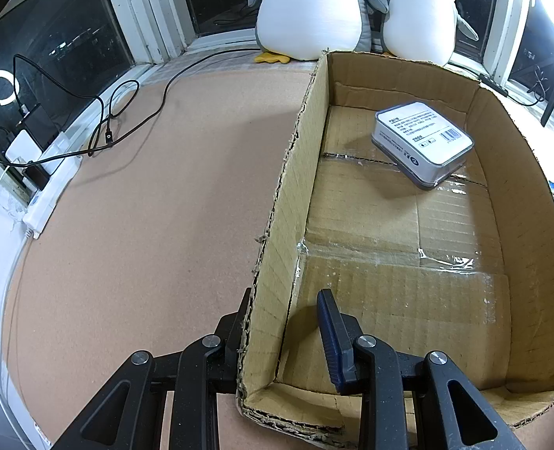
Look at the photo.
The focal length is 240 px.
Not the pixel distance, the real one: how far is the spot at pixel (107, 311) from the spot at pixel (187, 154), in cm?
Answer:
about 15.8cm
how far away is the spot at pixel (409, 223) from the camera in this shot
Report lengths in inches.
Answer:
about 5.7in
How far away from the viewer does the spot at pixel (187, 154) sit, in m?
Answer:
about 0.215m
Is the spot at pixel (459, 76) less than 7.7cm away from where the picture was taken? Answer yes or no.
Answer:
no
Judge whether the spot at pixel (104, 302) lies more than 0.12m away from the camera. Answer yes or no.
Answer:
yes
